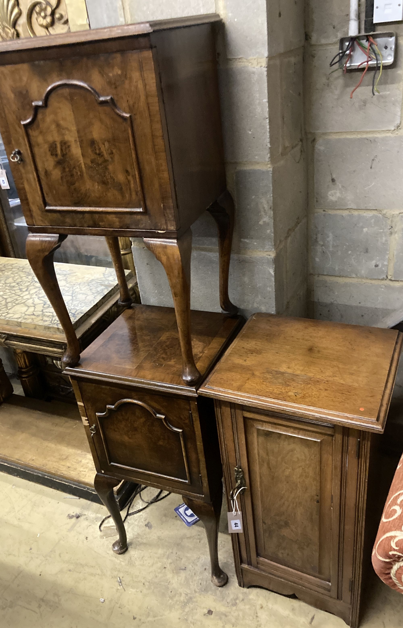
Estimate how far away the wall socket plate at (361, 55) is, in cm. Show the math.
Edge pixels: (339, 51), (396, 45)
Physical size ≈ 15.6 cm
Size in pixels = √((396 - 339)² + (51 - 45)²) = 57 px
Focal length ≈ 480 px
Depth = focal length × physical size / size in pixels = 480 × 15.6 / 57 = 131.4 cm
